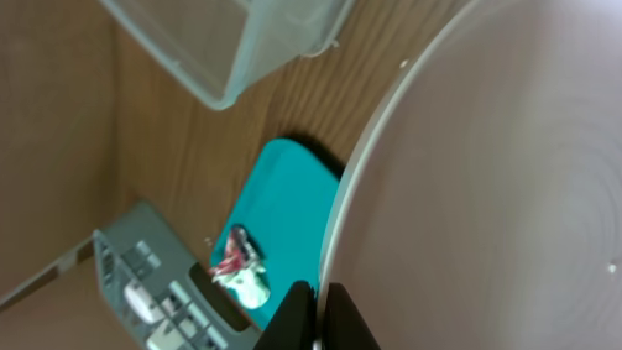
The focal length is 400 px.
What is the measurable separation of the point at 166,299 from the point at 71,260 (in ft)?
1.874

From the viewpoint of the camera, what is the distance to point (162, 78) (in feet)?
1.679

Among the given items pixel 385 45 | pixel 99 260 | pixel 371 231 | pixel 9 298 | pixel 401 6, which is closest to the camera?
pixel 371 231

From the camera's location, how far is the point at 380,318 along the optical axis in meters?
0.118

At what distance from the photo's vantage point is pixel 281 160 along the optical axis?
0.425 m

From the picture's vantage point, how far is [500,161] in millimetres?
123

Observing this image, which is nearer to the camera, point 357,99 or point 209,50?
point 209,50

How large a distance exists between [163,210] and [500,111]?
2.376 feet

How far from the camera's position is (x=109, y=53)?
1.831 feet

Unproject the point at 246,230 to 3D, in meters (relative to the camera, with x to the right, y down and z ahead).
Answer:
(-0.089, 0.077, 0.563)

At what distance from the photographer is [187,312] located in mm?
722

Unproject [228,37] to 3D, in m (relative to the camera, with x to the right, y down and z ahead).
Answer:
(-0.063, -0.105, 0.303)

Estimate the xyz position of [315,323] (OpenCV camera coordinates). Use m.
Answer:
(0.001, 0.031, 0.086)

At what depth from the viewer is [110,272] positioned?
894mm

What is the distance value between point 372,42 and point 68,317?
3.739ft

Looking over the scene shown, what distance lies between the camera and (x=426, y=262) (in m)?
0.122

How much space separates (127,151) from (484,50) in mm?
730

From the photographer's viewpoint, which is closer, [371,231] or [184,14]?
[371,231]

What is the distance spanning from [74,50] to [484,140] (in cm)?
54.6

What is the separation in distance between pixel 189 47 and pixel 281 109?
4.91 inches

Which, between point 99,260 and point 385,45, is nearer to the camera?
point 385,45

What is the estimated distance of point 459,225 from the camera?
0.407 ft

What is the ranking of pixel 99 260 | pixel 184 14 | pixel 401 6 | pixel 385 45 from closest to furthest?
pixel 401 6 → pixel 385 45 → pixel 184 14 → pixel 99 260
